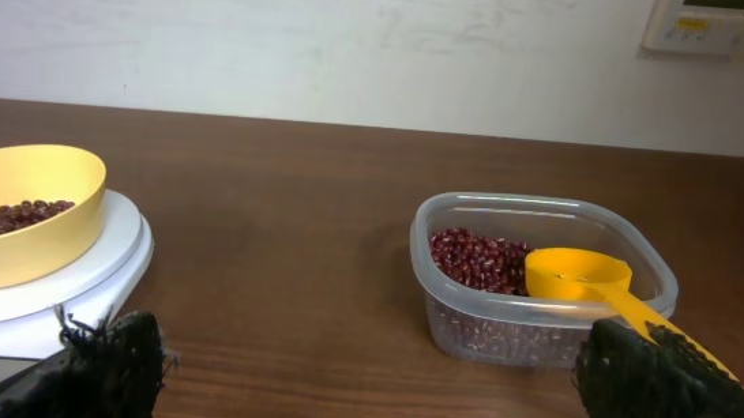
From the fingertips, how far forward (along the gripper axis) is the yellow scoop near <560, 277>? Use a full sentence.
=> The fingertips would draw level with the yellow scoop near <560, 277> after a forward move of 15.3 centimetres.
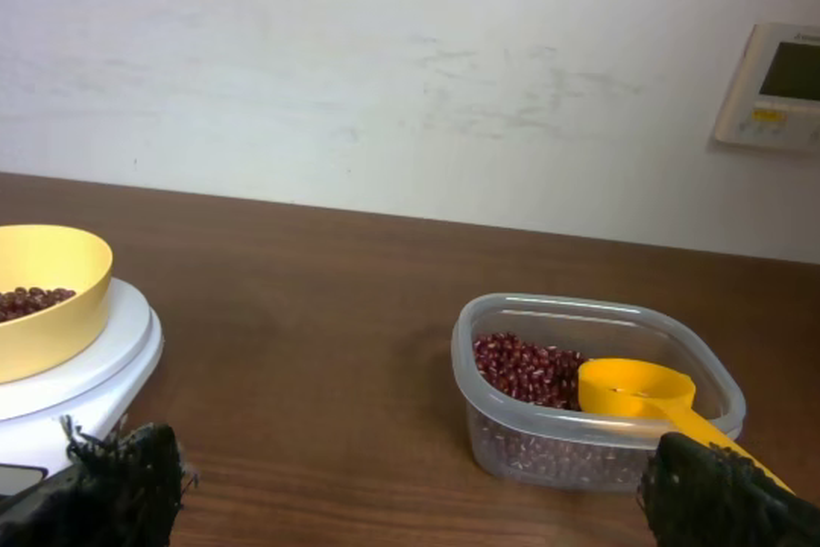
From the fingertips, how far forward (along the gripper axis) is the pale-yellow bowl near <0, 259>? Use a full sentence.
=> The fingertips would draw level with the pale-yellow bowl near <0, 259> after a forward move of 22.2 centimetres.
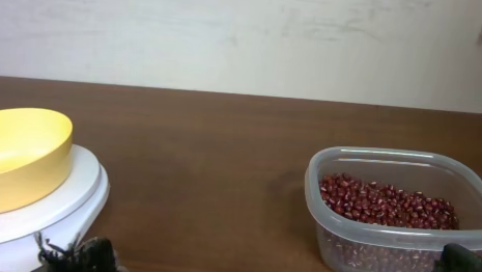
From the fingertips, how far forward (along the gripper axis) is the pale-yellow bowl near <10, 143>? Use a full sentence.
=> The fingertips would draw level with the pale-yellow bowl near <10, 143> after a forward move of 22.3 centimetres.
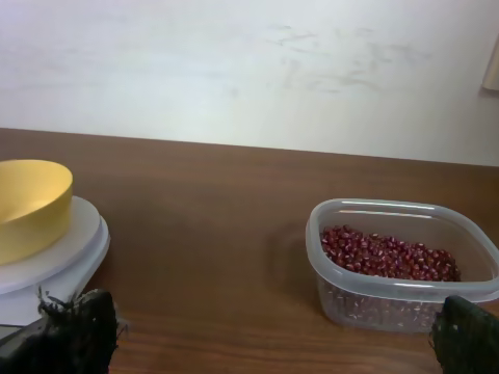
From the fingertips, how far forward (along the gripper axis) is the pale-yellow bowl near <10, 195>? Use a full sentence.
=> The fingertips would draw level with the pale-yellow bowl near <10, 195> after a forward move of 22.3 centimetres.
